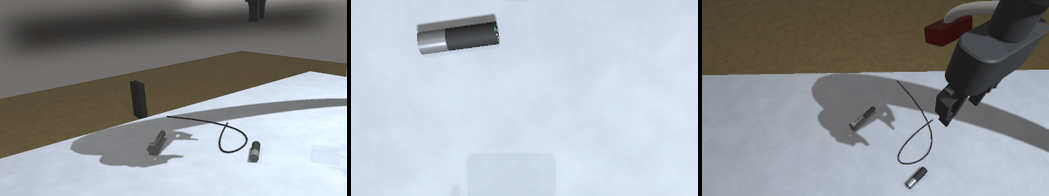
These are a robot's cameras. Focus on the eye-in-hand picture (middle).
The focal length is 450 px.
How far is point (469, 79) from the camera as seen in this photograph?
39.4 centimetres

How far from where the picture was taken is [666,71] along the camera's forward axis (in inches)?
15.55

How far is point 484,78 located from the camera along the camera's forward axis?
0.394 metres

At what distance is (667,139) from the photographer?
0.415 metres

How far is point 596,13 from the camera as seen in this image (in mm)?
379

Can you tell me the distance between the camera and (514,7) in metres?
0.376

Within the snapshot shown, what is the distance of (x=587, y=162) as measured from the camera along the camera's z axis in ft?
1.383

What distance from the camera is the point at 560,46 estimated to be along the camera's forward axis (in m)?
0.387
